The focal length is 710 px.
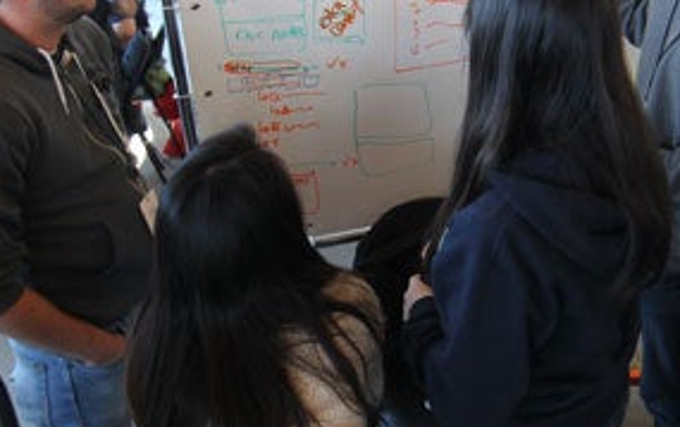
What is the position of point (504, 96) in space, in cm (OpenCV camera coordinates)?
(26, -19, 108)

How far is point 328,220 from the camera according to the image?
213cm

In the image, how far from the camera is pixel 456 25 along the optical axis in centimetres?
193

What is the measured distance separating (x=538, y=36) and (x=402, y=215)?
958 mm

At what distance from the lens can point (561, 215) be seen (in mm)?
1045

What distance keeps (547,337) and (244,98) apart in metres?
1.03

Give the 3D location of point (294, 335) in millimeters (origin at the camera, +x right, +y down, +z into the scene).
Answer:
(-65, 187, 1154)

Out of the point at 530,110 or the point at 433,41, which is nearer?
the point at 530,110

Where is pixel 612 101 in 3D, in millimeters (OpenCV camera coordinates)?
(425, -174, 1049)

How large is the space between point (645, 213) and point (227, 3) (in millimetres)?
1107

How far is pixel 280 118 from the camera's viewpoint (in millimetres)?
1917

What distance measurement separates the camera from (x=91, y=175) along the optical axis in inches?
60.0

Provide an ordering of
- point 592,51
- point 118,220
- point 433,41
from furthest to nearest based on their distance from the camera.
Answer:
point 433,41
point 118,220
point 592,51

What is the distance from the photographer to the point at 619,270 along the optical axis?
1.13m

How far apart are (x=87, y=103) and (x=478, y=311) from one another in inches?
39.1

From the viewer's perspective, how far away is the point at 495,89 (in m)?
1.10

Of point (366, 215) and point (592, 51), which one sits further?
point (366, 215)

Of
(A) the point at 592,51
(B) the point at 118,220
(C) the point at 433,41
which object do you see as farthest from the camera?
(C) the point at 433,41

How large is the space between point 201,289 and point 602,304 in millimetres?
652

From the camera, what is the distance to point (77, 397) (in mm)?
1677

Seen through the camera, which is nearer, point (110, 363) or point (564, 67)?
point (564, 67)

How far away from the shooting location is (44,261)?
1.55 metres

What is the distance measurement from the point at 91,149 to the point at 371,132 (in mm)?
785
